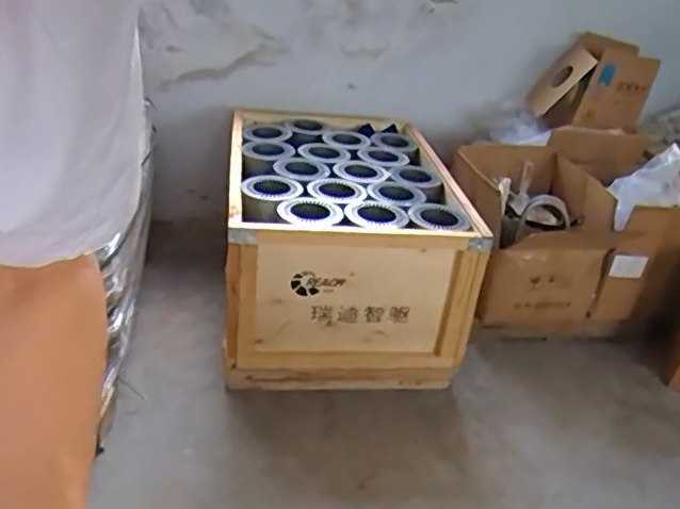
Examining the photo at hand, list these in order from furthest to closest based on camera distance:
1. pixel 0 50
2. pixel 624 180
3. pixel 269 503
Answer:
pixel 624 180 → pixel 269 503 → pixel 0 50

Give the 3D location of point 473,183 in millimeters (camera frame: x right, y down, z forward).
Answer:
(369, -196, 1771)

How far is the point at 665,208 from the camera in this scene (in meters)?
1.672

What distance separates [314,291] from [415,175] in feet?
1.585

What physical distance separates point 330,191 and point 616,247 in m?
0.814

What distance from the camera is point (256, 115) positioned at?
6.539 ft

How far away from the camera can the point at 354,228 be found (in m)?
1.462

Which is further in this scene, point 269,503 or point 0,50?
point 269,503

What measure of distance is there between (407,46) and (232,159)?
778mm

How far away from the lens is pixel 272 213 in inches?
58.96

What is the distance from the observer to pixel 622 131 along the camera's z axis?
196.8cm

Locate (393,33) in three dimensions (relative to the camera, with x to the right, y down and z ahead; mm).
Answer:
(175, -720, 2089)

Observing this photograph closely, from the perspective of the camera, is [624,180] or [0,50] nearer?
[0,50]

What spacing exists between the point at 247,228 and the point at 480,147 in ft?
3.343

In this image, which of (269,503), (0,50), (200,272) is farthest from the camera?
(200,272)

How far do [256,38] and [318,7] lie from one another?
0.754 ft

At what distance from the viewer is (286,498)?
4.631 feet

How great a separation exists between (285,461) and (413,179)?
80.1 centimetres

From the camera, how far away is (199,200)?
2.298m

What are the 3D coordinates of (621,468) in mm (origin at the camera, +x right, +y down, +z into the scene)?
(696, 527, 1584)

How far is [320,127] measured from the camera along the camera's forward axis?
197.8cm

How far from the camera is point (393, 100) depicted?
7.161 ft

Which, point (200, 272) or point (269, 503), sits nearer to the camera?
point (269, 503)
